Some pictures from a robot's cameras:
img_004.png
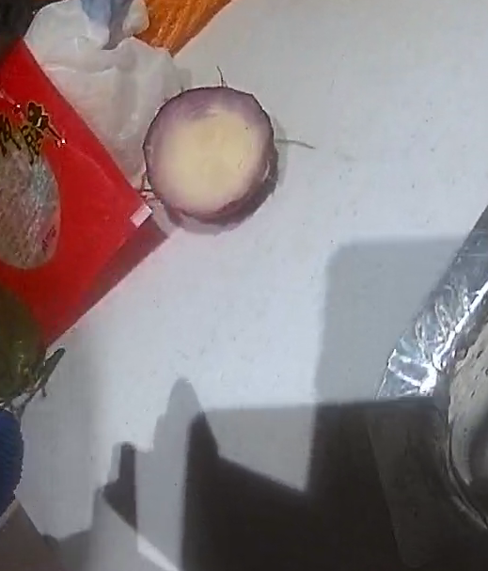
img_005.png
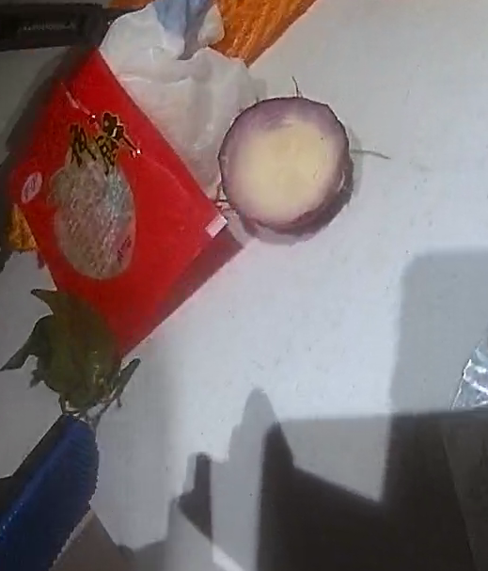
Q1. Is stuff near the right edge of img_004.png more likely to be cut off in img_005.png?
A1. yes

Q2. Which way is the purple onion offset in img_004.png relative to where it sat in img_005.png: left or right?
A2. left

